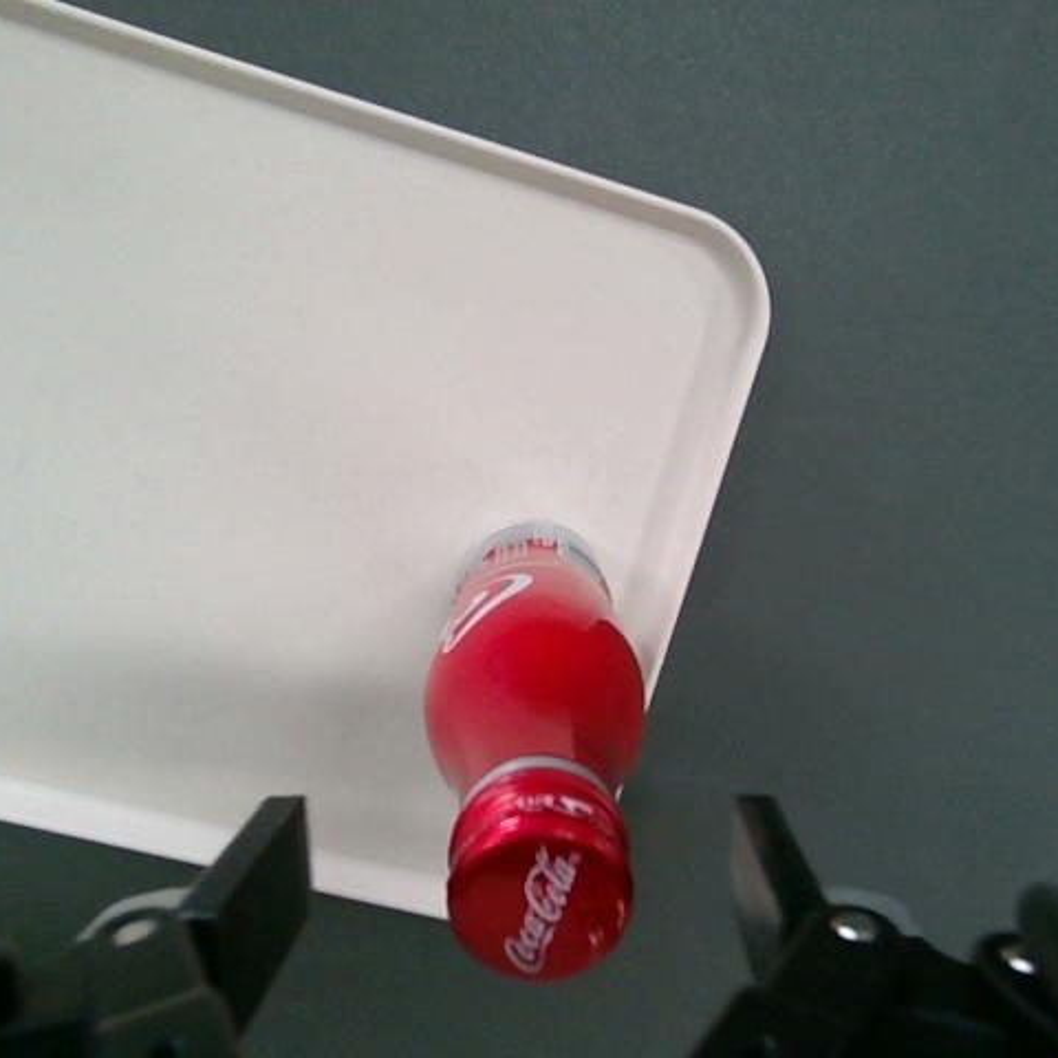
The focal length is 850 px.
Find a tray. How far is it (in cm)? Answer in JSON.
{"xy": [179, 508], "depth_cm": 28.0}
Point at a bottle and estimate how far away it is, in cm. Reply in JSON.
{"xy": [534, 695], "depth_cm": 17.5}
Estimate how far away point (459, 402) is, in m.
0.28
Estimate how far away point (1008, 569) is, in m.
0.31
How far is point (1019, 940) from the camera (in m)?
0.10
